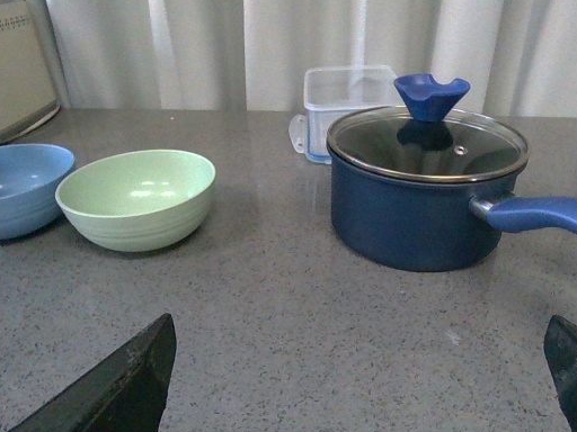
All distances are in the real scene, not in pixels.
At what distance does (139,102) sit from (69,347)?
0.594 metres

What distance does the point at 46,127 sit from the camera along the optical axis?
2.367 ft

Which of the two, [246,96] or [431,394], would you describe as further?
[246,96]

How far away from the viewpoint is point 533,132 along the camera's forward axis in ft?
2.128

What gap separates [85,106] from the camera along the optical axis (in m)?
0.811

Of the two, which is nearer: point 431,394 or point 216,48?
point 431,394

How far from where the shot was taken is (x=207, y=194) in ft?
1.298

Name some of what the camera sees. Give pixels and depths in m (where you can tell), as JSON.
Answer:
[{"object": "glass lid", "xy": [427, 145]}, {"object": "dark navy pot", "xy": [405, 215], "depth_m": 0.339}]

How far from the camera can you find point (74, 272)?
1.264 ft

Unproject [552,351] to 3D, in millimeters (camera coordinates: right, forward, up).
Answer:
(58, 94, -30)

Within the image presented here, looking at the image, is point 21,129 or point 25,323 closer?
point 25,323

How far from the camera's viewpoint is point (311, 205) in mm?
472

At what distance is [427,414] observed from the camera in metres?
0.251

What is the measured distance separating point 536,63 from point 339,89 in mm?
313

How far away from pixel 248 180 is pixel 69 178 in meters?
0.190

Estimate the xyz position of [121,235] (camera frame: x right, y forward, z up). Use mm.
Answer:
(-132, 362, -16)

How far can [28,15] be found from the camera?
711mm
